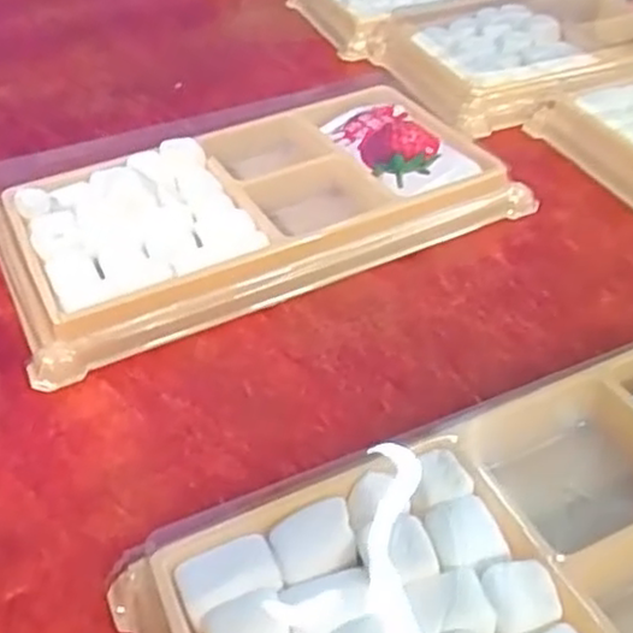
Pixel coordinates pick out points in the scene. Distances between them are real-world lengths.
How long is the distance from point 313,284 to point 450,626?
10.3cm

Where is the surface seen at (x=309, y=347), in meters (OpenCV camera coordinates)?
(-0.002, 0.007, 0.194)

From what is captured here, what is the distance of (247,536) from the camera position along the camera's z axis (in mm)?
139

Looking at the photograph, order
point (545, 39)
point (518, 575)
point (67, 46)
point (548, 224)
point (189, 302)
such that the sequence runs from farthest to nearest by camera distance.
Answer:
point (67, 46), point (545, 39), point (548, 224), point (189, 302), point (518, 575)

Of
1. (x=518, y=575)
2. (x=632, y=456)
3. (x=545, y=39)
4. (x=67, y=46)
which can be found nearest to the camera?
(x=518, y=575)

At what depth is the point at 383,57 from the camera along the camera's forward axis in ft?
1.04

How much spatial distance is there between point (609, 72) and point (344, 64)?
0.11 metres

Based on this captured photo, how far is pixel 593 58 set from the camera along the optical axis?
0.27 meters

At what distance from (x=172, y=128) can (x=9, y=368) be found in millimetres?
91

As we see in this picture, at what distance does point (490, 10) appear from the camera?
1.039 ft

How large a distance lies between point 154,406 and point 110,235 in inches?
2.15

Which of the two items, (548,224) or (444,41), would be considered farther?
(444,41)

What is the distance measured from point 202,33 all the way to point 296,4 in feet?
0.16

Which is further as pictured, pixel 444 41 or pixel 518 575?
pixel 444 41

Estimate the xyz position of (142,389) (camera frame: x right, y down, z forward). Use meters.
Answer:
(-0.039, 0.016, 0.188)

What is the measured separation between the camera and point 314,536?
139 millimetres

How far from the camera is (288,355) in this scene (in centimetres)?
19.3

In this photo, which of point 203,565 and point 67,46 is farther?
point 67,46

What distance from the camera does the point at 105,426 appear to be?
0.588 ft

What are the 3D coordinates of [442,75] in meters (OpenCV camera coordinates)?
(0.044, -0.085, 0.284)

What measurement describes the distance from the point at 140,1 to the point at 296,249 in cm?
25.1

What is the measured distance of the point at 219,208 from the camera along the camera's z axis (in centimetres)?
22.2

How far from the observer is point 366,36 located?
1.053 feet
